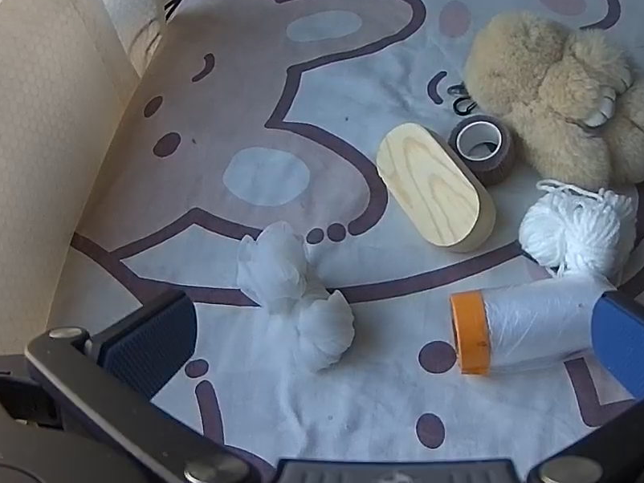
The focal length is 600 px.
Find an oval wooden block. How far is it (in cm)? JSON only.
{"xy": [436, 188], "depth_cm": 35.9}
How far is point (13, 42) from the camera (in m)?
0.35
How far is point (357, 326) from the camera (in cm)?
33.8
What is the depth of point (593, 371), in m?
0.31
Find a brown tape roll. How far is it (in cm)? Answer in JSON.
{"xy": [484, 149], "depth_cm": 38.6}
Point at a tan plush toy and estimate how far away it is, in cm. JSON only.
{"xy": [568, 97], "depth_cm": 36.1}
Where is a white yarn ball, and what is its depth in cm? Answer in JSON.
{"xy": [580, 229], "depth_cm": 32.4}
